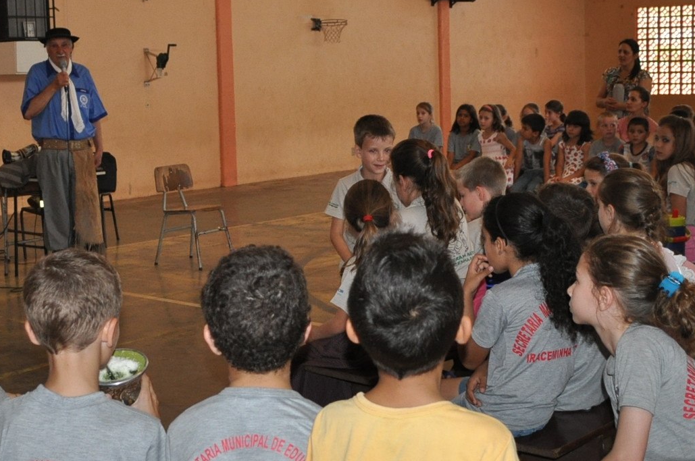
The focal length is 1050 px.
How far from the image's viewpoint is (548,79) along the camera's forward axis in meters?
18.8

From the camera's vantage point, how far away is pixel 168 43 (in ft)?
38.9

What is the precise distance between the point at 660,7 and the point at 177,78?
9.99 m

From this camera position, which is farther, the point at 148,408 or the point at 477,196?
the point at 477,196

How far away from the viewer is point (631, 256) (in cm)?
236

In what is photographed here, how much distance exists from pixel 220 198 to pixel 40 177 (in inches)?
215

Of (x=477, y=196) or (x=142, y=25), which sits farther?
(x=142, y=25)

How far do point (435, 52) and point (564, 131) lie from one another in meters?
8.51

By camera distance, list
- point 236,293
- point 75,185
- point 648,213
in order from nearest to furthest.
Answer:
point 236,293
point 648,213
point 75,185

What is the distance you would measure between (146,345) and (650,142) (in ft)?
10.7

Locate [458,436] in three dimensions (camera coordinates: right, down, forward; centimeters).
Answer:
(17, 31, 163)

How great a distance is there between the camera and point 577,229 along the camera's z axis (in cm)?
348

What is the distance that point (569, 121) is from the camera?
7.51m

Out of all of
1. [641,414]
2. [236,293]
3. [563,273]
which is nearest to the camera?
[236,293]

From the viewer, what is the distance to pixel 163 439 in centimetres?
190

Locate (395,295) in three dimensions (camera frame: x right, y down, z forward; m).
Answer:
(0.08, 0.10, 1.70)

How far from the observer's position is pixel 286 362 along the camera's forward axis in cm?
186

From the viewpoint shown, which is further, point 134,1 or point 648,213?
point 134,1

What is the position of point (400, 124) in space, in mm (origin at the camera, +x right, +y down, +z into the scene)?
(771, -1560, 15418)

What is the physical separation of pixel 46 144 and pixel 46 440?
4570 mm

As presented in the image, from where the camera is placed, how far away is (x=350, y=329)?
1829 millimetres

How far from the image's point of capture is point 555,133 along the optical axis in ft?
28.1

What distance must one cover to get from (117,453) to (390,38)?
1385 centimetres
